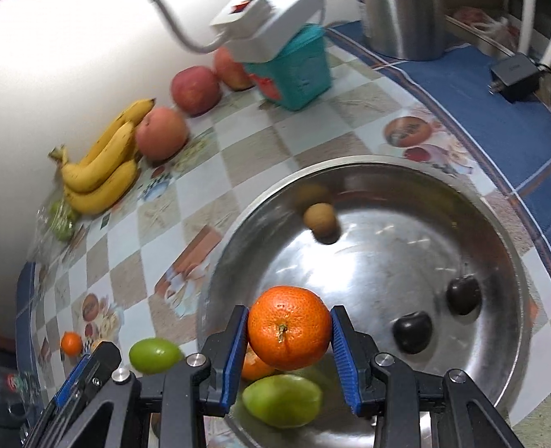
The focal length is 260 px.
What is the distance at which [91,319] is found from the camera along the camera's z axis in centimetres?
26.1

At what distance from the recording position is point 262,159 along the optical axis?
0.250 m

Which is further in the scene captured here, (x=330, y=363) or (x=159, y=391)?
(x=330, y=363)

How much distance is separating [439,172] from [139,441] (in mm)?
211

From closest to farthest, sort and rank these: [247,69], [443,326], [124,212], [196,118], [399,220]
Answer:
[443,326], [399,220], [247,69], [124,212], [196,118]

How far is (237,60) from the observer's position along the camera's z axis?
0.675 feet

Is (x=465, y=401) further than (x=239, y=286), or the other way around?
(x=239, y=286)

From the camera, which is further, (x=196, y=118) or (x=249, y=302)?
(x=196, y=118)

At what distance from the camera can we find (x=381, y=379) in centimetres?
6.3

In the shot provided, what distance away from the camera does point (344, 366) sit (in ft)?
0.250

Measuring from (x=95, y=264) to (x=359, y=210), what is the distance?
34.3 centimetres

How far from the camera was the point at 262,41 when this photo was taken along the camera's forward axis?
0.172 meters

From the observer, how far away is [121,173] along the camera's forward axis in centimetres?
30.5

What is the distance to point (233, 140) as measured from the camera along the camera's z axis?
10.96 inches

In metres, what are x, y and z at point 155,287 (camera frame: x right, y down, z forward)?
(-0.125, 0.063, 0.236)

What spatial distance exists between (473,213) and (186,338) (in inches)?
9.92

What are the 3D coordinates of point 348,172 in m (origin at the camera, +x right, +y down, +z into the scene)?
(0.054, -0.039, 0.180)

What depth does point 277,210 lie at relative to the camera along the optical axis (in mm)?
194

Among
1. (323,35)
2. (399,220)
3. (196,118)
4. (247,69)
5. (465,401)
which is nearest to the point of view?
(465,401)

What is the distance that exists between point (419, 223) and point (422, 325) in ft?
0.256

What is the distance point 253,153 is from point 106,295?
0.818 feet

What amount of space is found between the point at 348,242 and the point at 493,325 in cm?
12.8

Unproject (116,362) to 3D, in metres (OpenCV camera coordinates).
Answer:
(-0.104, 0.084, 0.121)
